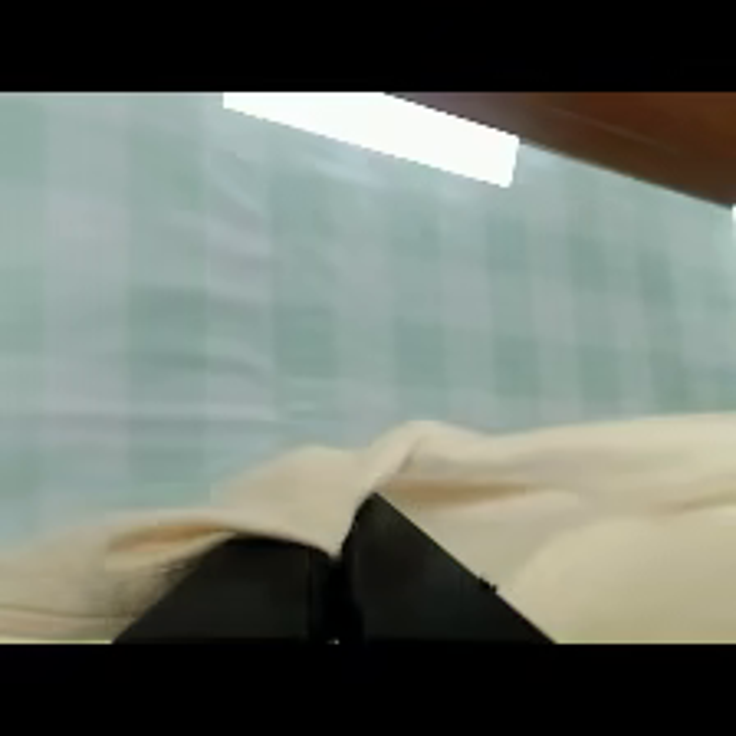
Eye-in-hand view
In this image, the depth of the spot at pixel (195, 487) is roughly 375 mm.
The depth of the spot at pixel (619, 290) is 571 mm.
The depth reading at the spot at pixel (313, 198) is 444 mm.
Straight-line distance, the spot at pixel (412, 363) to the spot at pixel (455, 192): 122 mm.
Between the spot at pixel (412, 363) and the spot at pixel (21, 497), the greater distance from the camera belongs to the spot at pixel (412, 363).
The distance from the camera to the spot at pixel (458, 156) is 510 mm.
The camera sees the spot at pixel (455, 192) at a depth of 503 mm.
